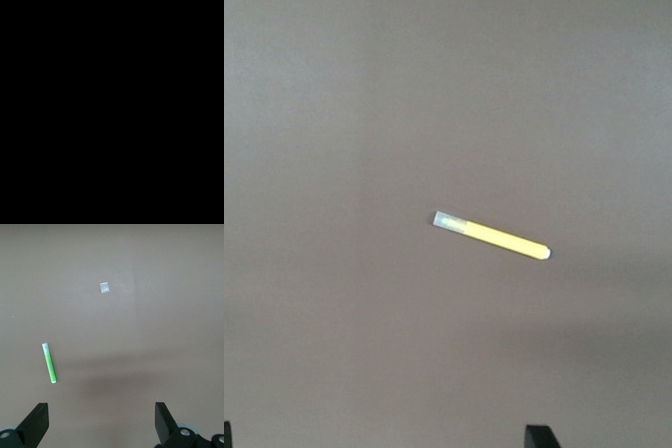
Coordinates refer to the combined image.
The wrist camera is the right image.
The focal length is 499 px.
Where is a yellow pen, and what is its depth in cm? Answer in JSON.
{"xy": [491, 236], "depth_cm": 54.2}
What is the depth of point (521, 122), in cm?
52.0
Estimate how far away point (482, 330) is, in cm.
57.3
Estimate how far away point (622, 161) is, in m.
0.525
